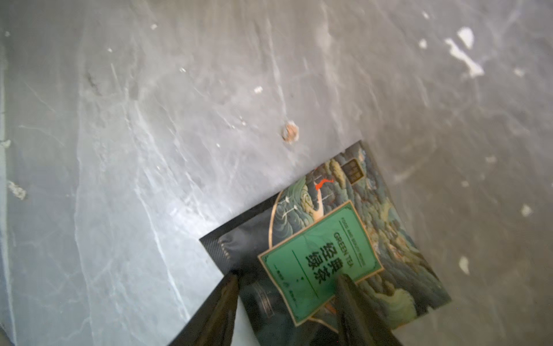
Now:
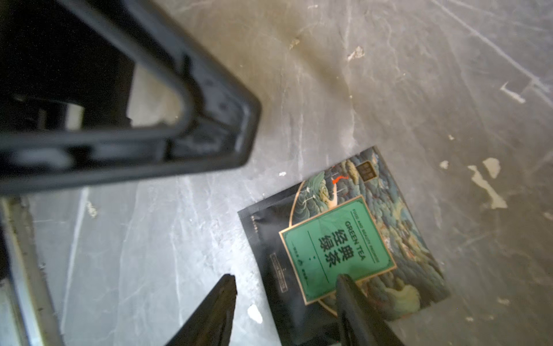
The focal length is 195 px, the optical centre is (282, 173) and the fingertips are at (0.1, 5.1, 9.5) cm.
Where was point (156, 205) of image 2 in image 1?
[108, 161]
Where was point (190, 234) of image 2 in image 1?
[161, 184]
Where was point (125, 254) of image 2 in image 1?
[81, 229]
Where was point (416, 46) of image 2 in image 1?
out of view
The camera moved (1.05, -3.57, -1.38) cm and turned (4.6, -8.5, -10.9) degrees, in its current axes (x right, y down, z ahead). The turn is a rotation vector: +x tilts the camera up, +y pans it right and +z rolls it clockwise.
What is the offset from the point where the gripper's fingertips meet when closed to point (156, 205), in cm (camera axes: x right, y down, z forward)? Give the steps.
In image 1: (108, 161)
Lens distortion: small
Corrected for the turn = (108, 161) rotated by (-4.6, 8.5, 10.9) degrees = (158, 151)
Shift in y = 151 - 205 = -54 px
Pixels from centre = 151 - 173 = -22 px
Depth = (focal length × move down - pixels from centre × move ahead) / shift = (195 × (-3.57) - (-22) × (-1.38)) / (-54) = (-696.15 - 30.36) / (-54) = -726.51 / (-54) = 13.5 cm
Right of the camera ≈ -8.8 cm
Down from the camera ≈ 2.0 cm
From the fingertips = (right, down, depth) - fingertips = (-8.8, 2.0, 13.5) - (0.1, 5.1, 9.5) = (-8.9, -3.1, 4.0) cm
Between the fingers? no
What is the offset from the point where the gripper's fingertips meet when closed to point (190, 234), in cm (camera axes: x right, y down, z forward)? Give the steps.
In image 1: (161, 184)
Lens distortion: small
Corrected for the turn = (161, 184) rotated by (-4.6, 8.5, 10.9) degrees = (196, 179)
Shift in y = 179 - 234 = -55 px
Pixels from centre = 179 - 173 = 6 px
Depth = (focal length × move down - pixels from centre × move ahead) / shift = (195 × (-3.57) - 6 × (-1.38)) / (-55) = (-696.15 - (-8.28)) / (-55) = -687.87 / (-55) = 12.5 cm
Right of the camera ≈ -5.9 cm
Down from the camera ≈ 3.7 cm
From the fingertips = (right, down, depth) - fingertips = (-5.9, 3.7, 12.5) - (0.1, 5.1, 9.5) = (-6.0, -1.4, 3.0) cm
Between the fingers? no
